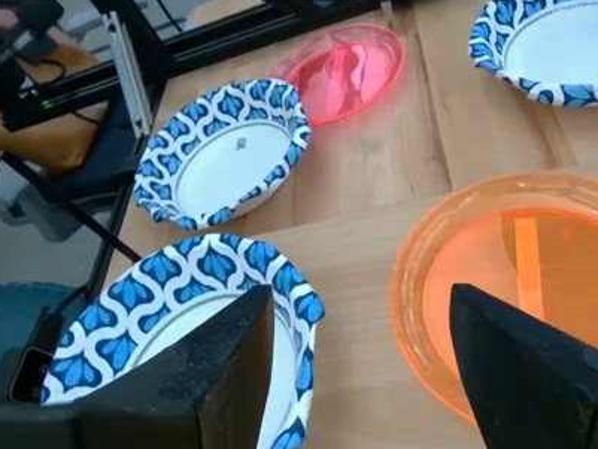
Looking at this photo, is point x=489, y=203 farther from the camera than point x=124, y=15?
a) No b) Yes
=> a)
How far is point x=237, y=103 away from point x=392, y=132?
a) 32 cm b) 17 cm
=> b)
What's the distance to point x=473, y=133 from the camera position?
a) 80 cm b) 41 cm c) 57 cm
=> b)
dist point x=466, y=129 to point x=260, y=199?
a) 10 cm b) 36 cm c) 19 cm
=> c)
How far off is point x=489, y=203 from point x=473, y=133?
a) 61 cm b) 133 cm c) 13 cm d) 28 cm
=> c)
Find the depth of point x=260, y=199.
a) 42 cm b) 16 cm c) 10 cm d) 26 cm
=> a)
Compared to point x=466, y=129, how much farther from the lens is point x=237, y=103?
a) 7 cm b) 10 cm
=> b)
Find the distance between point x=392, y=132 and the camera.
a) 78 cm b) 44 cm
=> b)
